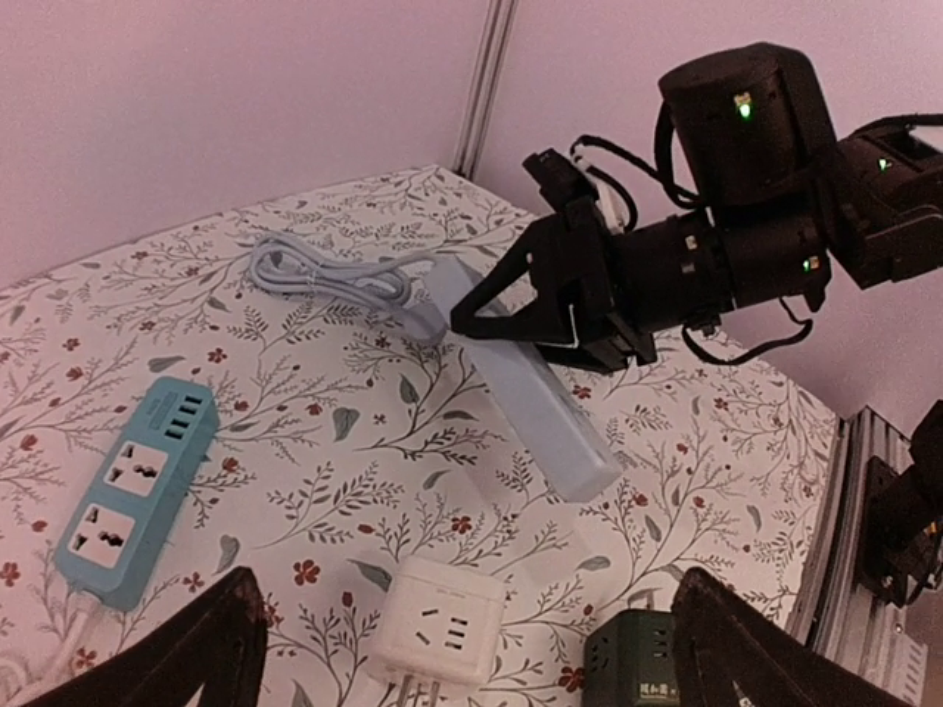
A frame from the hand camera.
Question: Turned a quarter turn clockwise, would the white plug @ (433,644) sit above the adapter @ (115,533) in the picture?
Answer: no

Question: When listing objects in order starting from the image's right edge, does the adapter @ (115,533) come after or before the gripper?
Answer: after

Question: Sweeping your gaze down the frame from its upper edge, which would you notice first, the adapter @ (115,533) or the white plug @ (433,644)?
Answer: the adapter

